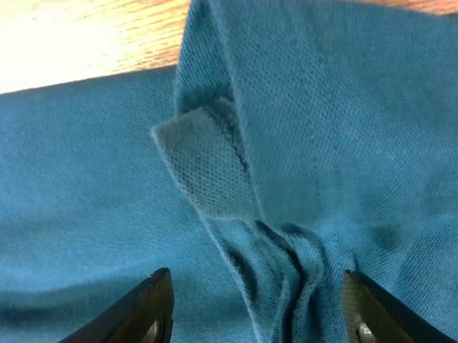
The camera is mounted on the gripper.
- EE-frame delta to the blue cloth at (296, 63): Right 0.011 m, up 0.061 m, forward 0.038 m
